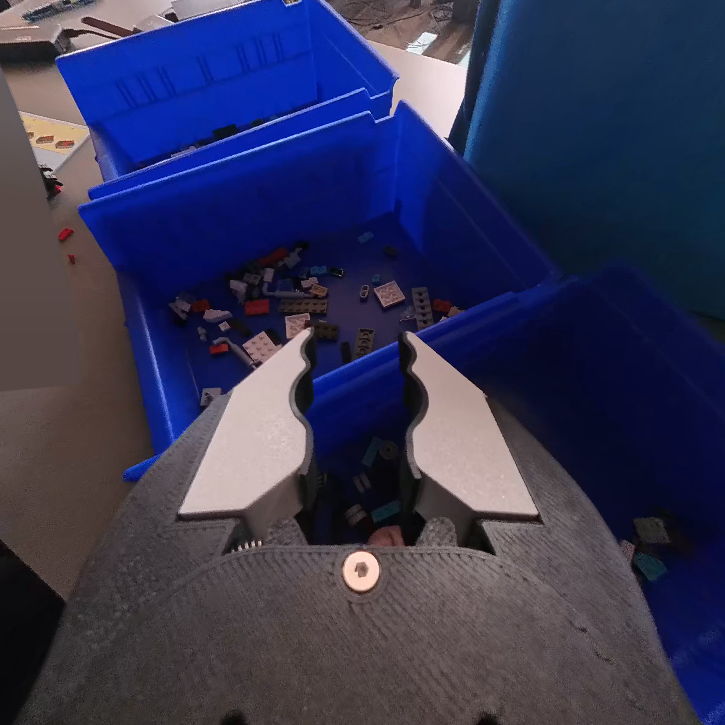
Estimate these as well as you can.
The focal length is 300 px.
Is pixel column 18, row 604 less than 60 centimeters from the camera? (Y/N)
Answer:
Y
